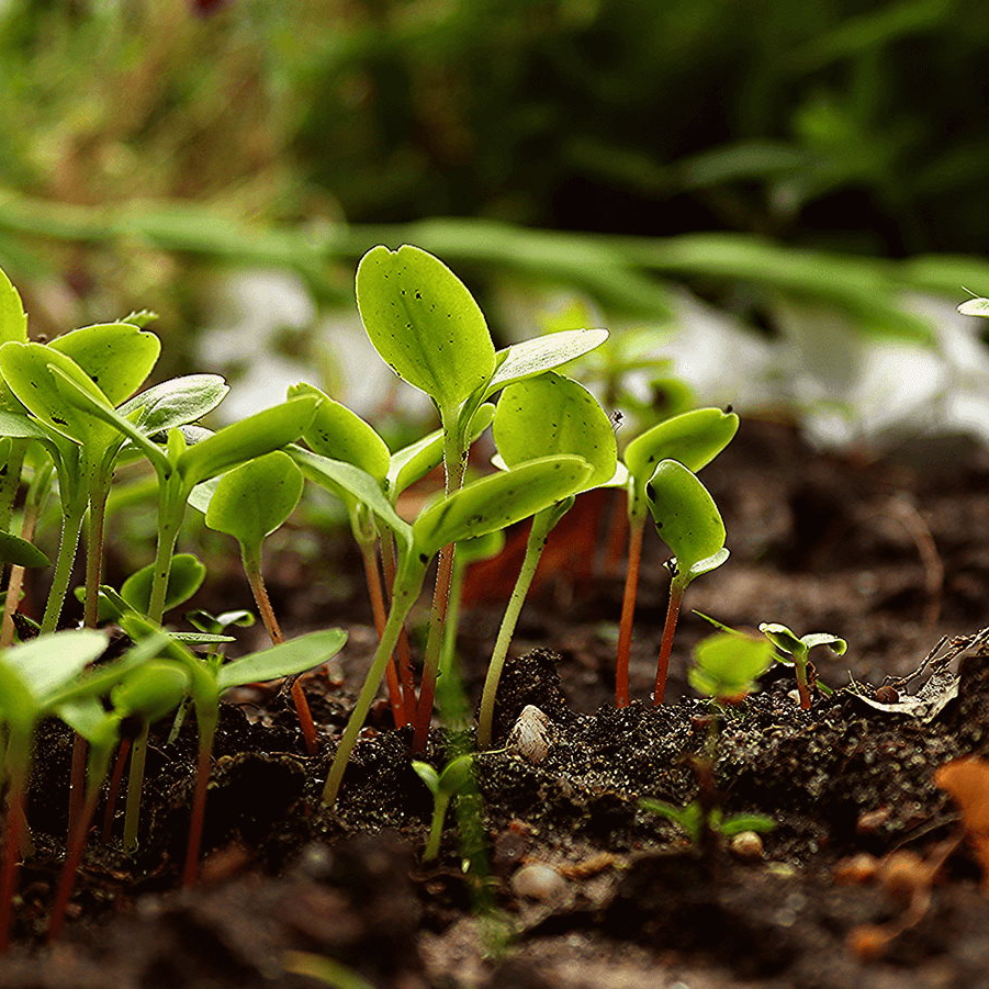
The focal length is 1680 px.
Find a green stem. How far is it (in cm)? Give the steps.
Position in the image: (378, 669)
Endpoints: (327, 801), (417, 560)
Span in pixels = sqrt((417 - 327)^2 + (801 - 560)^2) = 257 px
Physical span ≈ 3.3 cm
Depth = focal length * physical span / span in pixels = 1680 * 3.3 / 257 = 21.6 cm
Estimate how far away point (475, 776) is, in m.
0.24
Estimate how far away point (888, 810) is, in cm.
21.7
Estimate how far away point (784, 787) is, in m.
0.23
